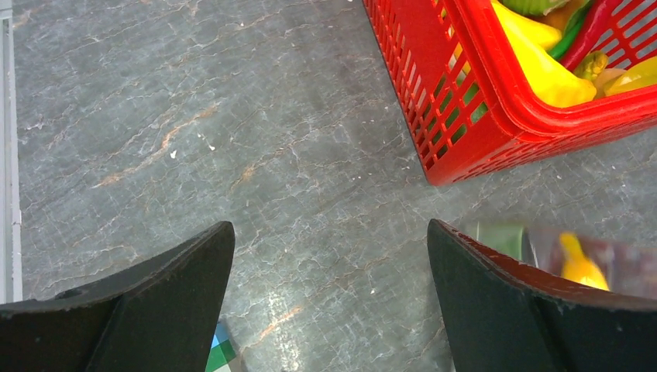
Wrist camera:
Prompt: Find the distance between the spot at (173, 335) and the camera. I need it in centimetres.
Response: 9.3 cm

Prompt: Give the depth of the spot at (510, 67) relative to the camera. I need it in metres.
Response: 0.169 m

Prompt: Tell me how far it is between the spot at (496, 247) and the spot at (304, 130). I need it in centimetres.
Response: 26.6 cm

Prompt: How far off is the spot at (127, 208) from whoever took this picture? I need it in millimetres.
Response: 390 mm

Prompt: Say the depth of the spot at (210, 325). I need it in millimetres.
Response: 120 mm

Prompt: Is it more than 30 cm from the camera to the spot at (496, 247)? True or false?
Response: True

